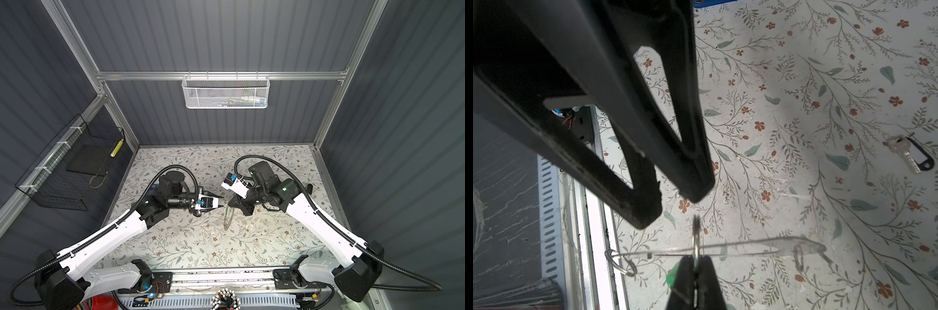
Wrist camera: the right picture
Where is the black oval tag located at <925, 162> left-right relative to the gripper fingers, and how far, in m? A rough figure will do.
0.31 meters right

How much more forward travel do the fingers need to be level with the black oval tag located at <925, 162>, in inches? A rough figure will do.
about 7 inches

